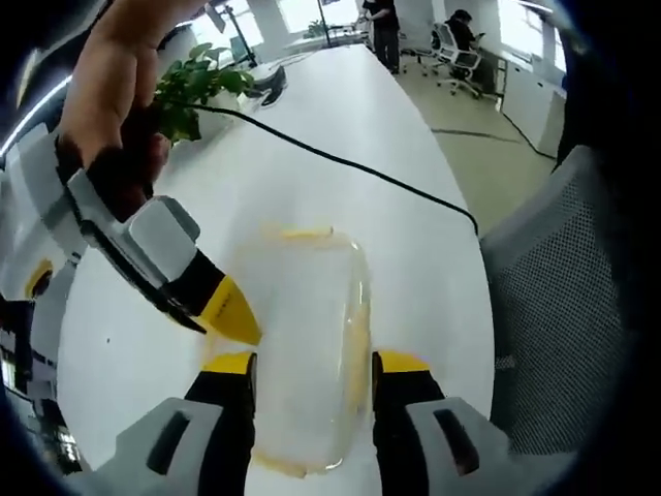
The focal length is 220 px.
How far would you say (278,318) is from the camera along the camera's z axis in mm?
218

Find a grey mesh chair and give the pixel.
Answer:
(558, 300)

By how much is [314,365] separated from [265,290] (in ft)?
0.322

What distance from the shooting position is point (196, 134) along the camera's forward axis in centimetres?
45.4

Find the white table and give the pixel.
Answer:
(320, 114)

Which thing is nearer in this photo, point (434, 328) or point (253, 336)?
point (253, 336)

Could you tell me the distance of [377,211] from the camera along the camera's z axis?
25.9 centimetres

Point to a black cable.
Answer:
(351, 163)

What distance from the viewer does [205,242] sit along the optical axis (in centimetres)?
29.9

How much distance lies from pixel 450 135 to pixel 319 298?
6.349 feet

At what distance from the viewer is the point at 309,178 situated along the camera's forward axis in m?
0.315

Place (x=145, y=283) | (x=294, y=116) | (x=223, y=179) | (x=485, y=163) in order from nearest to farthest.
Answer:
(x=145, y=283) → (x=223, y=179) → (x=294, y=116) → (x=485, y=163)

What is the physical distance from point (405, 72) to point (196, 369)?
12.330 ft

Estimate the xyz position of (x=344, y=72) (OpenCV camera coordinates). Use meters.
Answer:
(0.070, -0.624, 0.582)

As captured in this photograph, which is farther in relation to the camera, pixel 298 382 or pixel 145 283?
pixel 298 382

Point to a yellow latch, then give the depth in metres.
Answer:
[305,235], 0.264 metres

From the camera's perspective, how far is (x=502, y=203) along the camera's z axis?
108.0cm

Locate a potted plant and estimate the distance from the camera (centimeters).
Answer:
[201,88], 35.9 centimeters

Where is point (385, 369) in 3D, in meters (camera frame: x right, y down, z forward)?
(0.028, 0.054, 0.086)

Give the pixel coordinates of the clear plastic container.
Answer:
(305,331)

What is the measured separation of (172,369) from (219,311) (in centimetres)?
23.1

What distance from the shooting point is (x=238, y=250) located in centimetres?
27.5

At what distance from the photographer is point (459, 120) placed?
153.9cm
